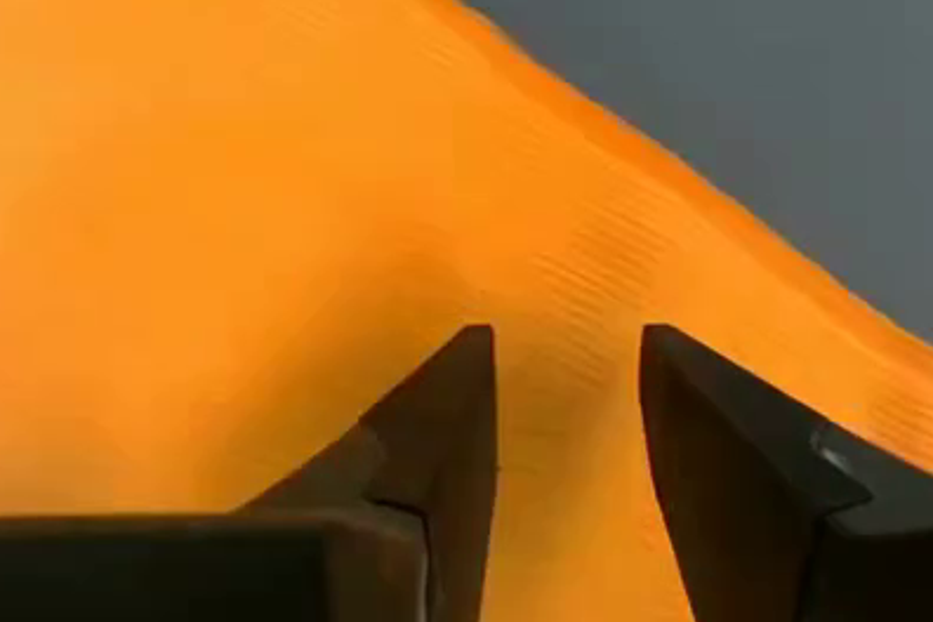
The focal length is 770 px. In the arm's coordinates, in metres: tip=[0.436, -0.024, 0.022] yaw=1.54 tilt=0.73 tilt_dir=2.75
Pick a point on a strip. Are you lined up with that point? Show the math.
Strip: at (559, 272)
Going straight down, the gripper lands at: (528, 379)
Error right in the image ≈ 0.005 m
Error up in the image ≈ 0.018 m
Image right, in the arm's axes = (cos(yaw), sin(yaw)) = (cos(1.54), sin(1.54)) = (0.031, 1.000)
Image up, in the arm's axes = (-sin(yaw), cos(yaw)) = (-1.000, 0.031)
Move = error right × image right + error up × image up = 0.005 × (0.031, 1.000) + 0.018 × (-1.000, 0.031) = (-0.018, 0.006) m
Target = tip + move = (0.436, -0.024) + (-0.018, 0.006) = (0.418, -0.018) m
Length of the move = √((-0.018)² + 0.006²) = 0.019 m
Lined up (within 0.02 m)? 0.019 < 0.02, so yes
